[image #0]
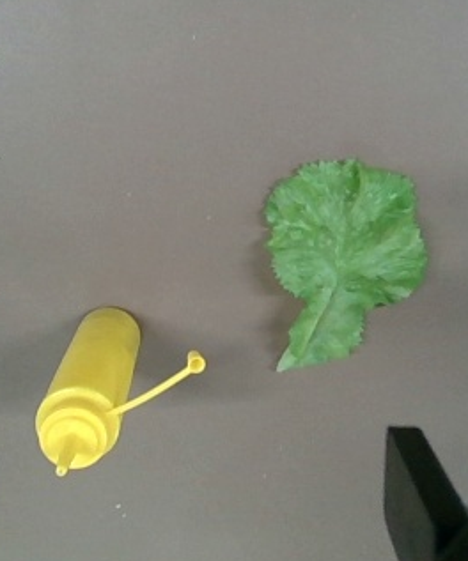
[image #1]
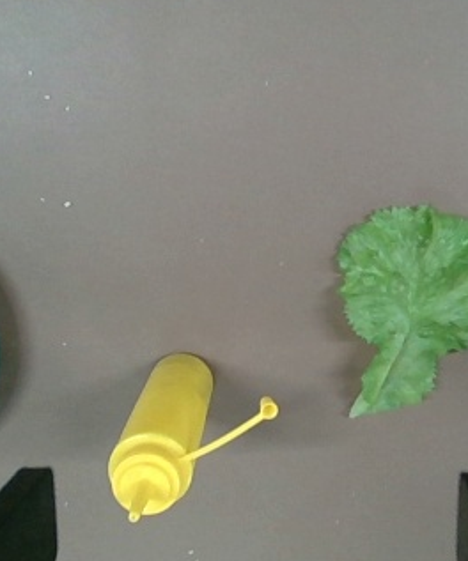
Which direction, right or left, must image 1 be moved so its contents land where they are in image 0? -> left
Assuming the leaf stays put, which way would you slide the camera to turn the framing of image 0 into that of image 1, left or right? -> left
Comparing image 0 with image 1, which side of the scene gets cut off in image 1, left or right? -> right
